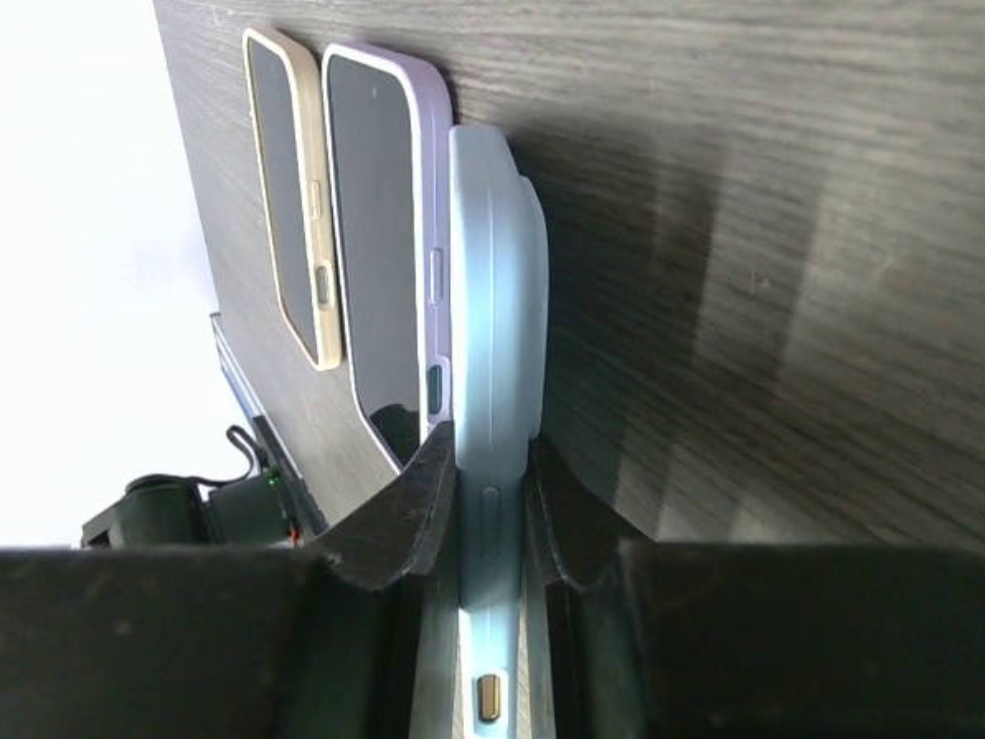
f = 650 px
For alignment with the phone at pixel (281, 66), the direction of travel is left.
